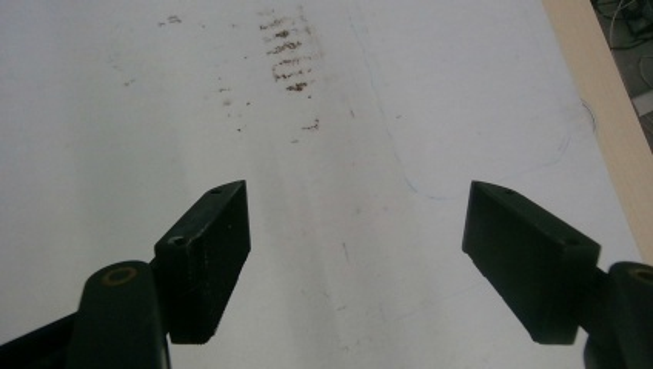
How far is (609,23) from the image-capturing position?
129.5 cm

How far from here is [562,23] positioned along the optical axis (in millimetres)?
356

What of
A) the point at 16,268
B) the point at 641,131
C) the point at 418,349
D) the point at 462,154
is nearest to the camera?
the point at 16,268

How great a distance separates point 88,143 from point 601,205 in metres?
0.420

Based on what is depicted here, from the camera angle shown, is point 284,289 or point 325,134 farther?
point 325,134

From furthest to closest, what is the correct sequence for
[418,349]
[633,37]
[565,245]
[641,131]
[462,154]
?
[633,37], [641,131], [462,154], [418,349], [565,245]

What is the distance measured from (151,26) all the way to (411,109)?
0.208 m

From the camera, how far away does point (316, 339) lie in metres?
0.231

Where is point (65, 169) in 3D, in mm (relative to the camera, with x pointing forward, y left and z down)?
(215, 169, -9)

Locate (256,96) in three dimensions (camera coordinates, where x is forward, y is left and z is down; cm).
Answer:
(25.0, 5.2, -6.6)

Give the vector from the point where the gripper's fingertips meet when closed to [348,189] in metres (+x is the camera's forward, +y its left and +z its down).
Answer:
(0.141, -0.008, -0.002)

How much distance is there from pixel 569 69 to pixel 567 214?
0.459 ft

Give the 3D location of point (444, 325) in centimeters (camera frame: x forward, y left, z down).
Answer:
(25.3, -9.0, 10.7)

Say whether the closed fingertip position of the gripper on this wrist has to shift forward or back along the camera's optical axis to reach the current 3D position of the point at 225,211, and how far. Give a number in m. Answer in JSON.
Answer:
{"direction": "back", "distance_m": 0.027}

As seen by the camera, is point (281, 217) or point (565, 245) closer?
point (565, 245)

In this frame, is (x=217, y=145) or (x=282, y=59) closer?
(x=217, y=145)

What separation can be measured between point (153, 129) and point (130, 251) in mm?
83

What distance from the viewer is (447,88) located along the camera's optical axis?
287mm

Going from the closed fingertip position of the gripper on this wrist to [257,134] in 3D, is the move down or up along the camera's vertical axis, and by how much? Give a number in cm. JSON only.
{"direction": "up", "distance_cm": 4.3}

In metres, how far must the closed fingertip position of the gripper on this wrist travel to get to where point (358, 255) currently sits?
0.143

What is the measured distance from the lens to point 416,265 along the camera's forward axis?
0.838 feet

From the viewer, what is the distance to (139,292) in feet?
0.201

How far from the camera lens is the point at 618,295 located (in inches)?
2.38

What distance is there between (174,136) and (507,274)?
220 millimetres

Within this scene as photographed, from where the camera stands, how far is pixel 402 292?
250mm

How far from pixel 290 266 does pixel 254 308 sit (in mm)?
36

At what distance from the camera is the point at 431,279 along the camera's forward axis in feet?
0.841
